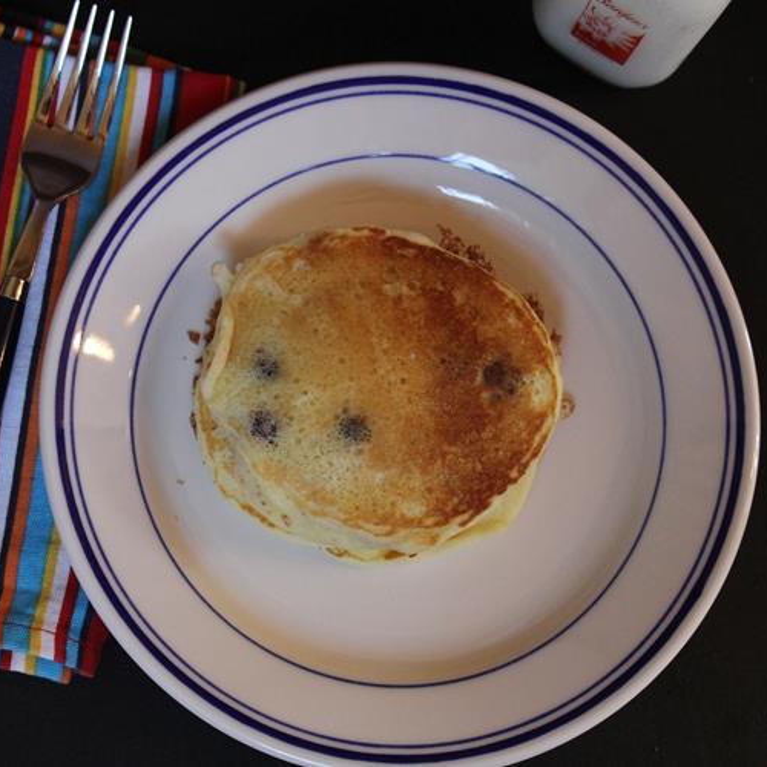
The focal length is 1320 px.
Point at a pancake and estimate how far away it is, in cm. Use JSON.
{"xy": [375, 393], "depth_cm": 42.0}
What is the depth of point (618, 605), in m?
0.44
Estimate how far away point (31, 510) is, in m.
0.45
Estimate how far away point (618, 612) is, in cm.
44.2
